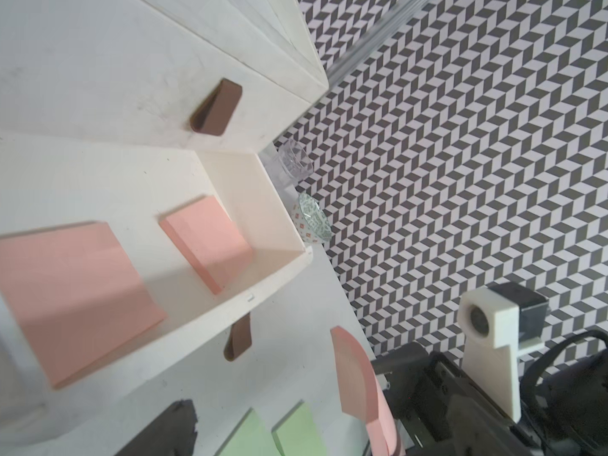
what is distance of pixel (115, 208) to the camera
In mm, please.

Somewhere near 234 mm.

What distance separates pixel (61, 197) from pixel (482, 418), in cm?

I'd say 26.3 cm.

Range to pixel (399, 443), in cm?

18.0 cm or so.

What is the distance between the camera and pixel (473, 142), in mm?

Close to 648 mm.

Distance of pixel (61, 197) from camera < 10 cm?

no

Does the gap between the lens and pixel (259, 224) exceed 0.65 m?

no

